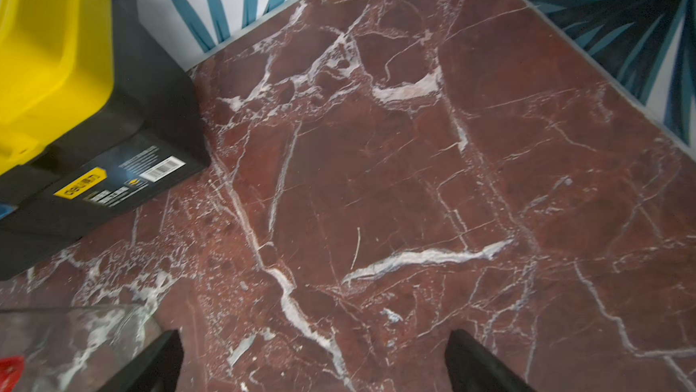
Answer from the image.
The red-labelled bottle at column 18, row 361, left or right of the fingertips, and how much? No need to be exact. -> Left 18 cm
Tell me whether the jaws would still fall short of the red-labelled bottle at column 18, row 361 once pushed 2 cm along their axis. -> Yes
